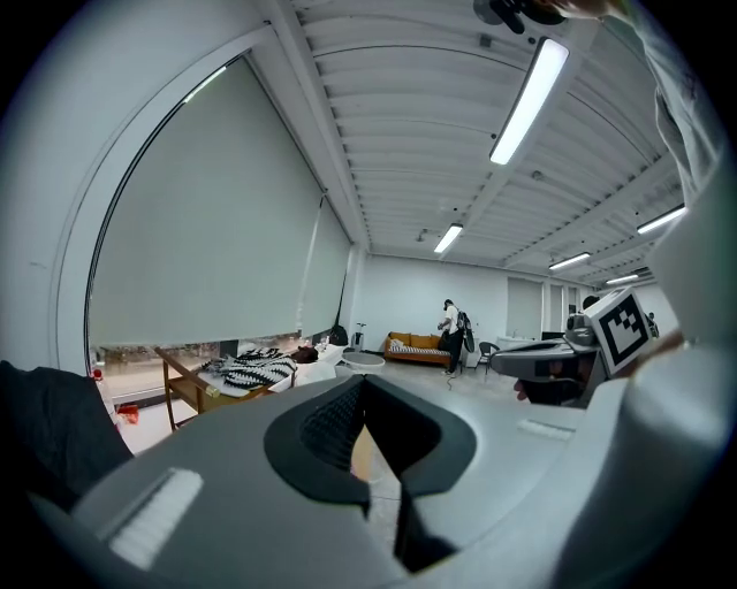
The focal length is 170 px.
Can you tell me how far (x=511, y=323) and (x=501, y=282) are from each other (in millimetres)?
1256

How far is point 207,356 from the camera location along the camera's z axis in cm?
91.8

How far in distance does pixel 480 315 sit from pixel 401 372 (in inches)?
111.12

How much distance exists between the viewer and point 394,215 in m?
3.109

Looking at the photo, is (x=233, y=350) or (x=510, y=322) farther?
(x=510, y=322)

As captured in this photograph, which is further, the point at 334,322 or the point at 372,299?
the point at 372,299

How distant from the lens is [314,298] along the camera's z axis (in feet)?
7.625

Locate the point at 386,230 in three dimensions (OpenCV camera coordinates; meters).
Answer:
(0.506, -1.350, 3.756)

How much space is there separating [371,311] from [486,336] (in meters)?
3.292

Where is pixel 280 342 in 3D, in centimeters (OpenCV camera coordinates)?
(-90.3, 56.2, 173.8)

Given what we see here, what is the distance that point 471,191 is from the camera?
206.1 cm

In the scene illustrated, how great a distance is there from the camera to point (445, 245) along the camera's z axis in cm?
320.0

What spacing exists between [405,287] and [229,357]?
431.8cm

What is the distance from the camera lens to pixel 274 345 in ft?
5.440

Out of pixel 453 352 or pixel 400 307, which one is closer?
pixel 453 352

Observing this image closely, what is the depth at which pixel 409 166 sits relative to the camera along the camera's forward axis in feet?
6.176

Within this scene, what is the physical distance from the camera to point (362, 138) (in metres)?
1.565

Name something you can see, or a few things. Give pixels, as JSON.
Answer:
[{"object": "table", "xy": [358, 456]}]
